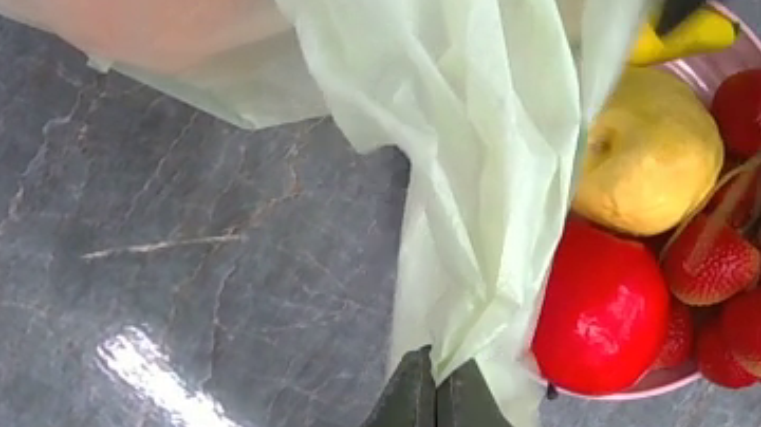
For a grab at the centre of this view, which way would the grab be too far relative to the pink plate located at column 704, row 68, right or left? Left
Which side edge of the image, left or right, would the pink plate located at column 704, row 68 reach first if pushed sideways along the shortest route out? Right
